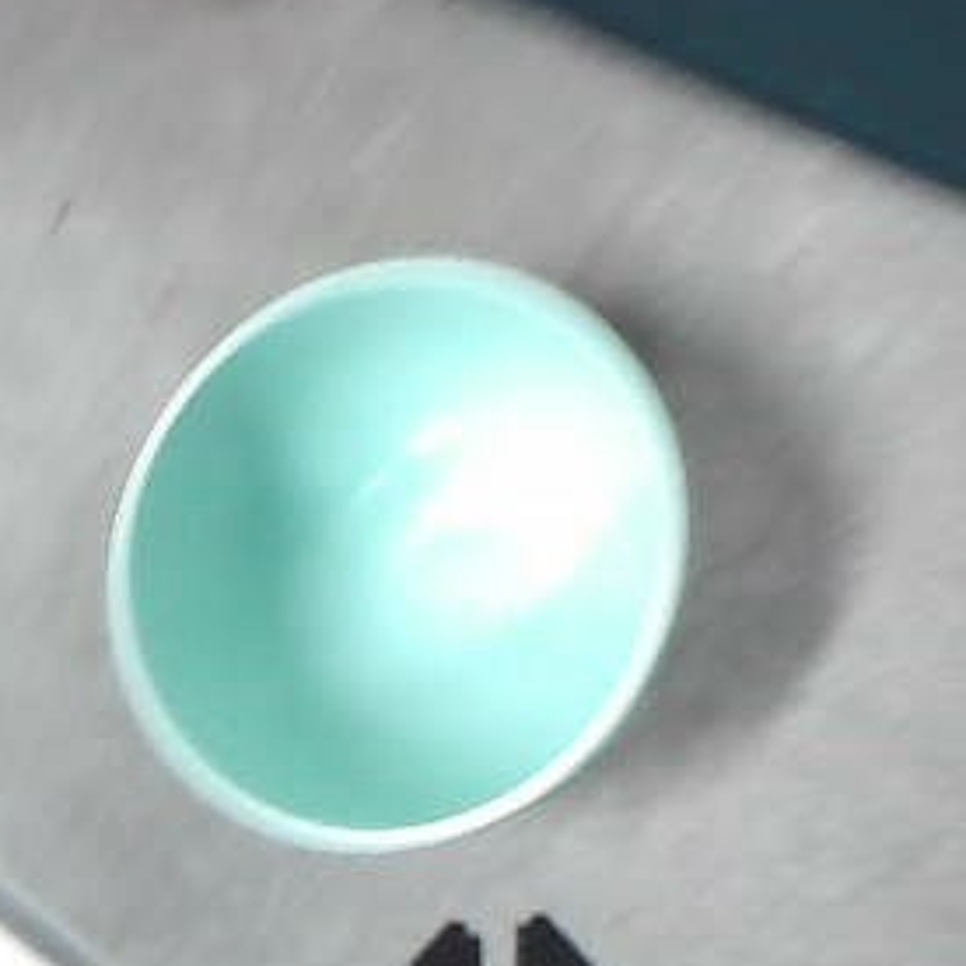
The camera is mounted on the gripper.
### To grasp the teal bowl, what opening width is needed?
[A] 22.5 cm
[B] 12.0 cm
B

### Please report the distance between the lens and the teal bowl.
[A] 37.3 cm
[B] 138.3 cm
[C] 71.8 cm
A

